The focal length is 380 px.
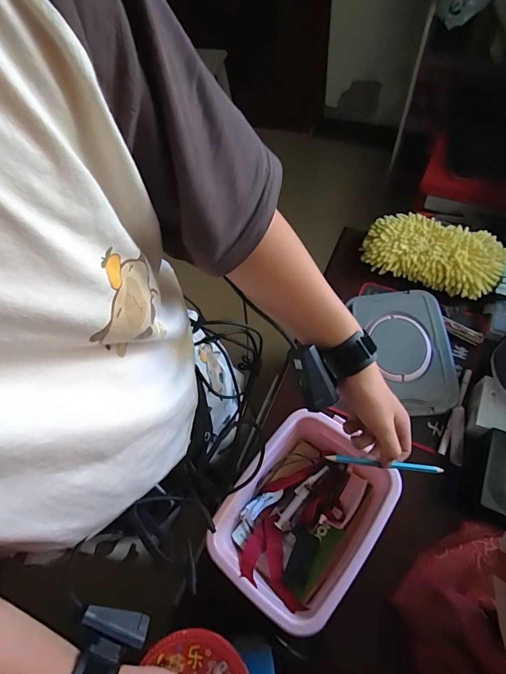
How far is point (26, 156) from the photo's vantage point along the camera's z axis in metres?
0.160

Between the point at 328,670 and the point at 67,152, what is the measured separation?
2.487 ft

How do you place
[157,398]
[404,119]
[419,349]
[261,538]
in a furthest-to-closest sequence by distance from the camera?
[404,119], [419,349], [261,538], [157,398]

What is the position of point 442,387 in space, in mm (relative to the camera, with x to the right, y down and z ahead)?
(327, 87, 652)

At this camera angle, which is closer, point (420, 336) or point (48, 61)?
point (48, 61)

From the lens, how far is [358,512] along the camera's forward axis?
57.5cm

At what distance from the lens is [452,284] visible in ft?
2.383

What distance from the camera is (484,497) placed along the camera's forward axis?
1.735 feet

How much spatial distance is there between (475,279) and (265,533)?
1.937 ft

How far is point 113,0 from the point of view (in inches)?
6.33

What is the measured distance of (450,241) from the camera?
743mm

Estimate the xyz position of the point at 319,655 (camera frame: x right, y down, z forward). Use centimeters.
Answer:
(10.7, 51.0, 60.4)

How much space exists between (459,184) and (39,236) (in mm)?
1360

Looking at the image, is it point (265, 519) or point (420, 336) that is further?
point (420, 336)

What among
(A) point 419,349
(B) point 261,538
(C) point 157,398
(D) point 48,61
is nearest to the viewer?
(D) point 48,61

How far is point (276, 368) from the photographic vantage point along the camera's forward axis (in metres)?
0.817

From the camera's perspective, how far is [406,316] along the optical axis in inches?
28.17

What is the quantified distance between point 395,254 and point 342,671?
0.722 meters

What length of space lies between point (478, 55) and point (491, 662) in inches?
62.33

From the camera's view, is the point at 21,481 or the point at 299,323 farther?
the point at 299,323

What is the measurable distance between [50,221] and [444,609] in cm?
60.9

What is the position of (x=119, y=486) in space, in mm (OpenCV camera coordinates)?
(-118, 133, 336)

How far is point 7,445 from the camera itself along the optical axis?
8.38 inches
